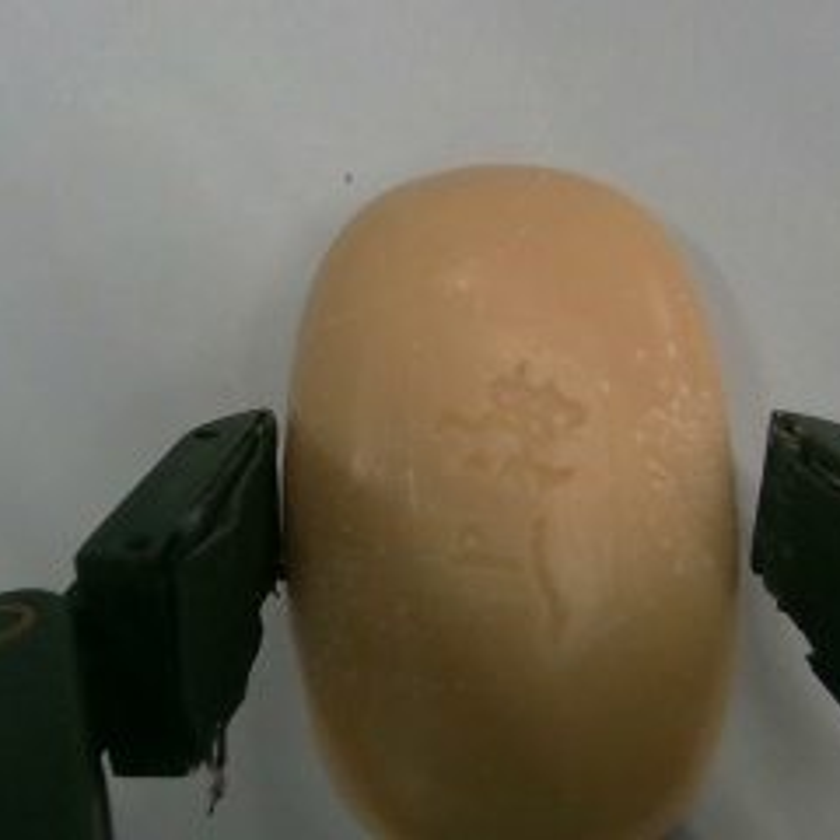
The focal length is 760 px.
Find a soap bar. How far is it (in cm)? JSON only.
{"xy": [512, 568], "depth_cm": 7.5}
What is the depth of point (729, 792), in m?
0.112
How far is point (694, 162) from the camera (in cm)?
12.4
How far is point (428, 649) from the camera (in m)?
0.076
